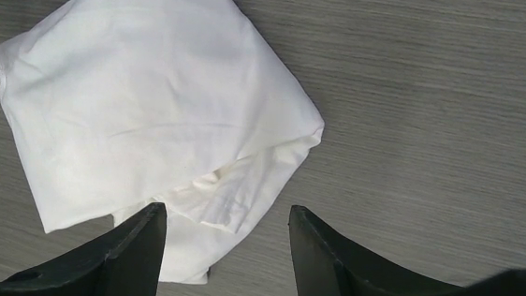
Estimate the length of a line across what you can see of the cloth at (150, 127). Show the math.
Real size ~ 22.5 cm
Endpoints: (53, 14), (244, 237)
Size in the image = sqrt((244 - 53)**2 + (237 - 14)**2) = 294 px
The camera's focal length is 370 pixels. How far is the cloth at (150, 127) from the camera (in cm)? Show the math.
Distance from the camera = focal length * real size / size in the image = 370 * 22.5 / 294 = 28.3 cm
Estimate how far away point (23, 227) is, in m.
0.366
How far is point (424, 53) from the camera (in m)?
0.264
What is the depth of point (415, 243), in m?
0.285
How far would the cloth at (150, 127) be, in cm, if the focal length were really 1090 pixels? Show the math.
Distance from the camera = focal length * real size / size in the image = 1090 * 22.5 / 294 = 83.4 cm
